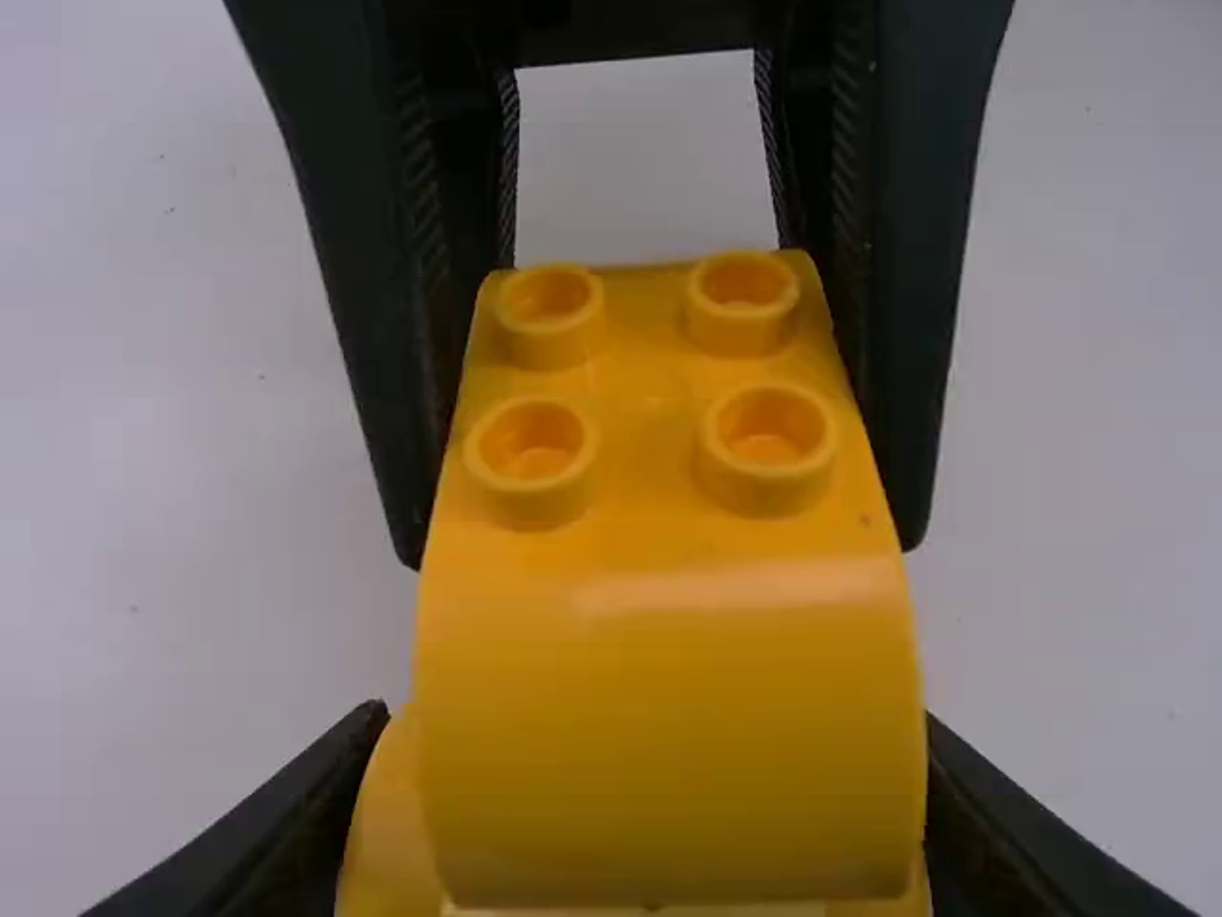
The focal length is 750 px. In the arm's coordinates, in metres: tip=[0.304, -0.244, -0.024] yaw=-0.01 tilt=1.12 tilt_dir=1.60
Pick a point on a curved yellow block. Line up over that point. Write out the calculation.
Curved yellow block: at (669, 736)
Where the gripper would land: (631, 736)
Offset right in the image ≈ 0.006 m
Offset up in the image ≈ -0.016 m
Image right, in the arm's axes = (cos(yaw), sin(yaw)) = (cos(-0.01), sin(-0.01)) = (1.000, -0.010)
Image up, in the arm's axes = (-sin(yaw), cos(yaw)) = (0.010, 1.000)
Move = offset right × image right + offset up × image up = 0.006 × (1.000, -0.010) + (-0.016) × (0.010, 1.000) = (0.006, -0.016) m
Goal = tip + move = (0.304, -0.244) + (0.006, -0.016) = (0.310, -0.260) m
Length of the move = √(0.006² + (-0.016)²) = 0.017 m
Lined up before moving (within 0.02 m)? 0.017 < 0.02, so yes
